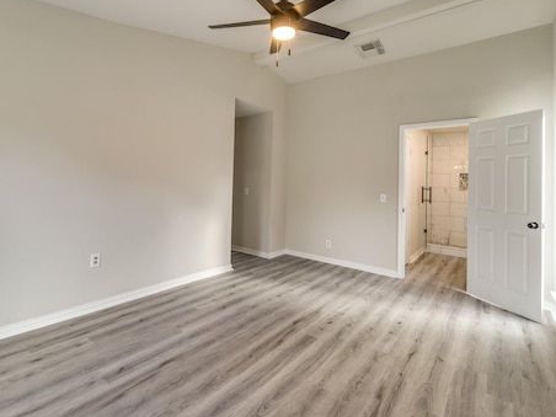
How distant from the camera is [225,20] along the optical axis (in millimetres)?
2981

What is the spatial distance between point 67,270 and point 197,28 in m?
2.87

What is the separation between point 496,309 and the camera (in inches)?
127

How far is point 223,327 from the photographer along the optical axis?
271 centimetres

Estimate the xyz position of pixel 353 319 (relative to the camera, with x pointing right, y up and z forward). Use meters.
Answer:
(0.74, -1.07, 2.94)

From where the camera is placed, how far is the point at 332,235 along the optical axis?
4.78 metres

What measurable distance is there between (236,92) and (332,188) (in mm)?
2101

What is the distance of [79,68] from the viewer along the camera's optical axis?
2.70m

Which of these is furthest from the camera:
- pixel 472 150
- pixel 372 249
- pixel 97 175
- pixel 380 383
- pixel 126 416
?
pixel 372 249

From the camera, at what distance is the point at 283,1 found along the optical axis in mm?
2095

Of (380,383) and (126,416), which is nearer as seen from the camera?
(126,416)

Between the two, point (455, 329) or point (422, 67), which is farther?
point (422, 67)

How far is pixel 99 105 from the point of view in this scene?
2.85 m

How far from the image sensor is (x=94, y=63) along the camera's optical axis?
279 cm

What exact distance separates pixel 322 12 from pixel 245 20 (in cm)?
84

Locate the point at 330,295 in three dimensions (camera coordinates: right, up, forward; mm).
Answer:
(613, -1011, 3515)

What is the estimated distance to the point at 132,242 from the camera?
3232mm

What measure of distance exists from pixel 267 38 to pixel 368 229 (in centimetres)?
301

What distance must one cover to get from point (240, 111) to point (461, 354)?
4.32 meters

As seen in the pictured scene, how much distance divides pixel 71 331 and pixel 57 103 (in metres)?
2.03

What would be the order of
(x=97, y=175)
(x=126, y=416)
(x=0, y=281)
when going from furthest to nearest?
(x=97, y=175)
(x=0, y=281)
(x=126, y=416)

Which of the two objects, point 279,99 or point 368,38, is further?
point 279,99

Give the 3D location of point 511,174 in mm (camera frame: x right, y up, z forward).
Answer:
(2478, 381, 3111)
